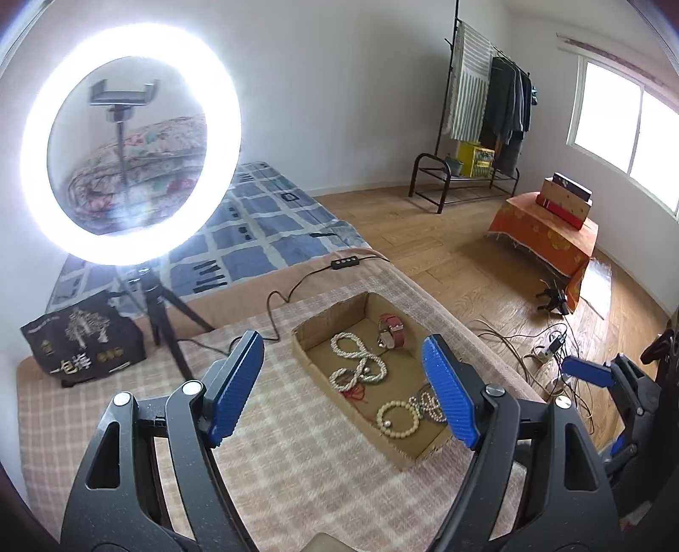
pixel (286, 218) depth (from camera): 2.7 feet.
depth of pixel (224, 453): 0.8 feet.
pixel (513, 132)/pixel (248, 67) closer to camera: Pixel (248, 67).
pixel (500, 246) depth from viewpoint: 4.9 feet.
